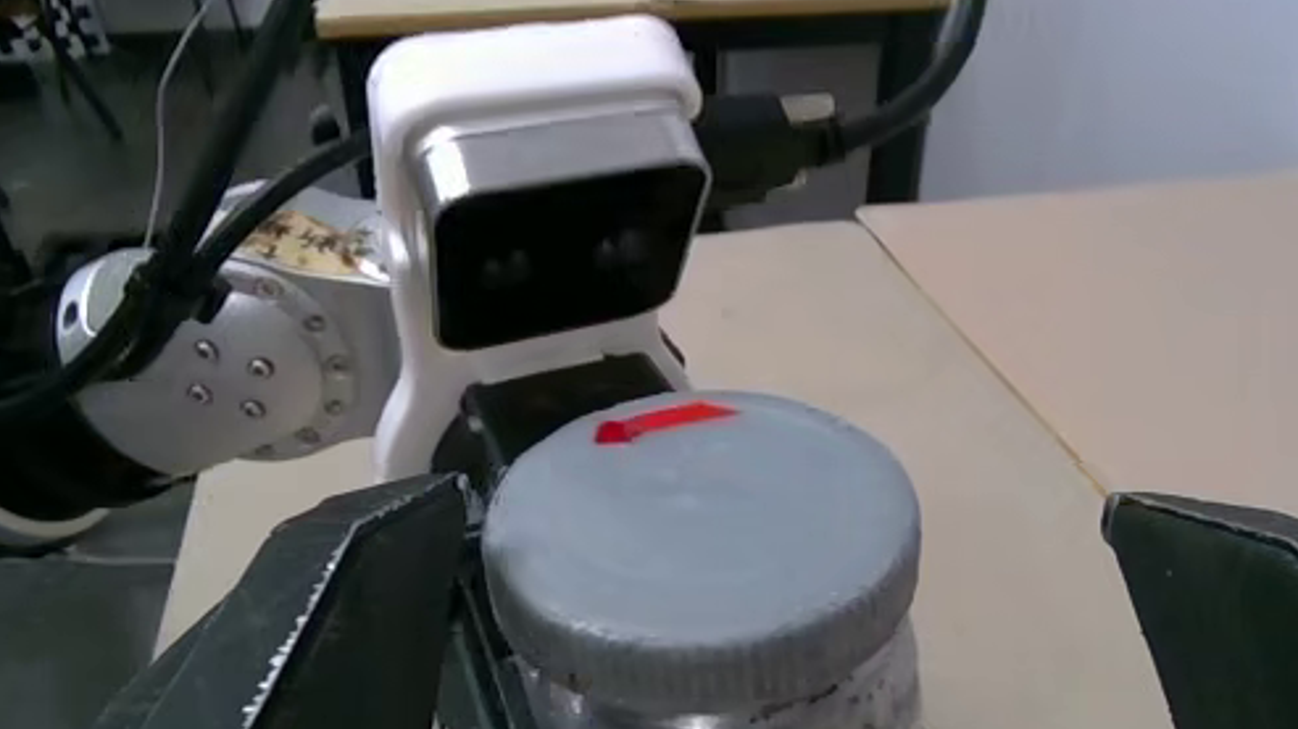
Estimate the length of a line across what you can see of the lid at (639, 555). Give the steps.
Actual size ≈ 4.3 cm
Edges: (486, 561), (920, 545)
Size in pixels = √((920 − 486)² + (561 − 545)²) = 434 px
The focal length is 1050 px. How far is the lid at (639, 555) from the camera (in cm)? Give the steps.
Distance = focal length × actual size ÷ size in pixels = 1050 × 4.3 ÷ 434 = 10.4 cm
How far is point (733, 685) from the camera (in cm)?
9.3
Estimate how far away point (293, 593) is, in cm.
7.0
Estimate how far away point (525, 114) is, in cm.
13.9
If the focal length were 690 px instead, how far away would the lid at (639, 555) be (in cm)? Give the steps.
Distance = focal length × actual size ÷ size in pixels = 690 × 4.3 ÷ 434 = 6.8 cm
